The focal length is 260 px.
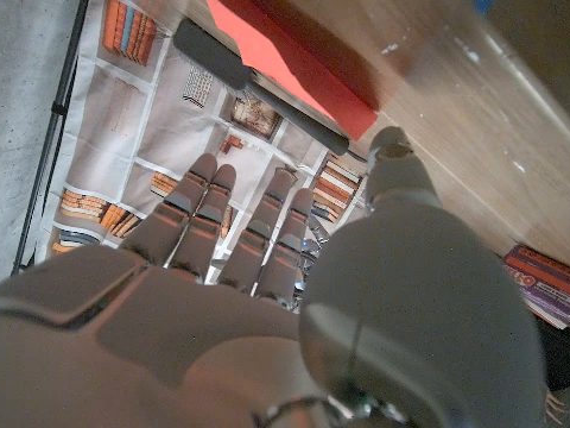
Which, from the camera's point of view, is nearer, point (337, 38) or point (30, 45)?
point (337, 38)

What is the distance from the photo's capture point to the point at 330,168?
0.866m

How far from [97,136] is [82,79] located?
14.0 cm

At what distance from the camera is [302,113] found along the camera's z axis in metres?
0.382

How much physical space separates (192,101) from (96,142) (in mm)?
312

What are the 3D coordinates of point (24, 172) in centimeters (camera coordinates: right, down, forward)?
(-88.6, -12.9, 81.2)

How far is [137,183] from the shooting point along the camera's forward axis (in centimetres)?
79.6

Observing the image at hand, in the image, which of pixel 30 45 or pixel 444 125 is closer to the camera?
pixel 444 125

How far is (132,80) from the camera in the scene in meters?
0.703

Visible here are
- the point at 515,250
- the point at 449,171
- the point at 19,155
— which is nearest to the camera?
the point at 449,171

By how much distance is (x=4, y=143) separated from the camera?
671 millimetres

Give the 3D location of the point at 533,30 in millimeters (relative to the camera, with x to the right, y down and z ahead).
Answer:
(68, -47, 82)

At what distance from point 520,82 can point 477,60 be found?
1.4cm

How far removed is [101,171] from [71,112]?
0.166m

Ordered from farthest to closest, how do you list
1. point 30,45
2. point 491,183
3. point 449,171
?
point 30,45
point 449,171
point 491,183

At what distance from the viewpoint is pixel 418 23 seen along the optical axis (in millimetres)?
95

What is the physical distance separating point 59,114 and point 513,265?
101.5 cm

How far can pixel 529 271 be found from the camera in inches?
10.72

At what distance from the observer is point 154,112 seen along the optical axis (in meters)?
0.737

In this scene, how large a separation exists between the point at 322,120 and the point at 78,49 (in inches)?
28.58

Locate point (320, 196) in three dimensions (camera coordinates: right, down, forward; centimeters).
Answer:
(11.0, -5.1, 89.0)

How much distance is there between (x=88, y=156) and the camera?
748 mm
